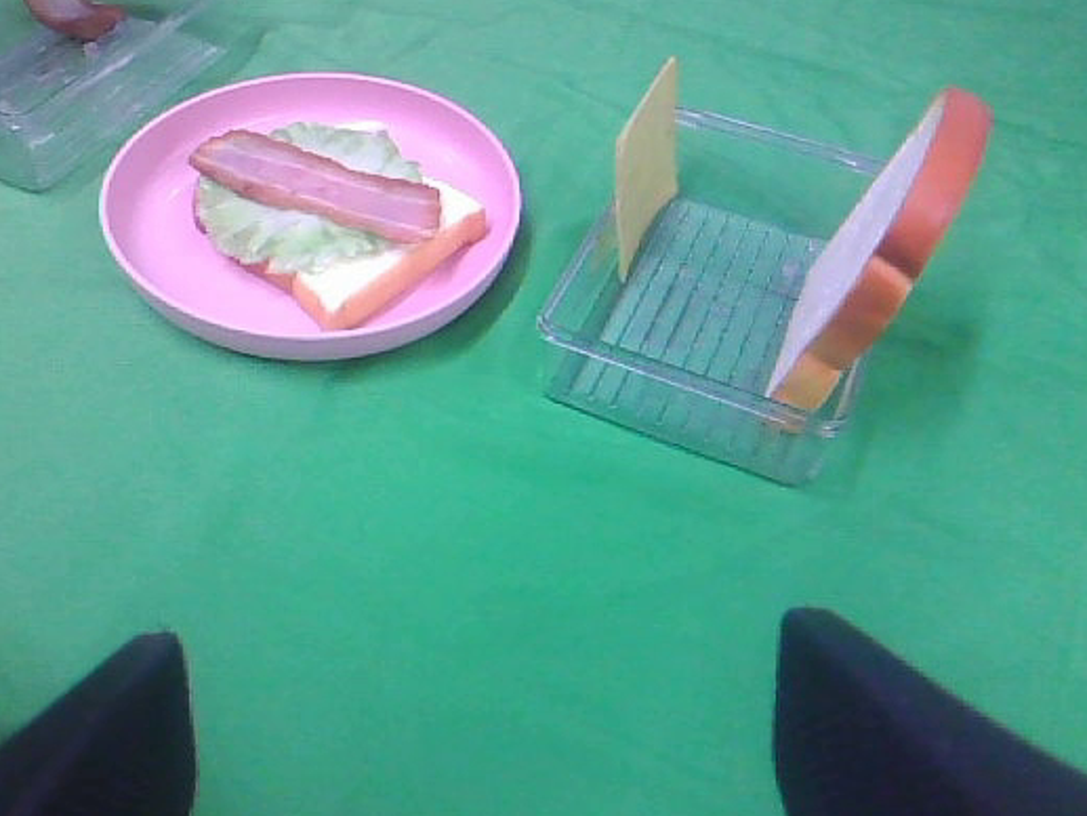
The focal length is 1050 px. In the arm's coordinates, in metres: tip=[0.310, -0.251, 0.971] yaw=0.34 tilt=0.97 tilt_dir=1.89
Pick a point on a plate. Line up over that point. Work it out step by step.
Plate: at (204, 291)
Going straight down, the gripper lands: below the image
Offset right in the image ≈ -0.108 m
Offset up in the image ≈ 0.297 m
Image right, in the arm's axes = (cos(yaw), sin(yaw)) = (cos(0.34), sin(0.34)) = (0.943, 0.333)
Image up, in the arm's axes = (-sin(yaw), cos(yaw)) = (-0.333, 0.943)
Move = offset right * image right + offset up * image up = -0.108 * (0.943, 0.333) + 0.297 * (-0.333, 0.943) = (-0.201, 0.244) m
Target = tip + move = (0.310, -0.251) + (-0.201, 0.244) = (0.109, -0.007) m
Distance to move = sqrt((-0.201)^2 + 0.244^2) = 0.316 m
Lined up already (within 0.02 m)? 0.316 >= 0.02, so no
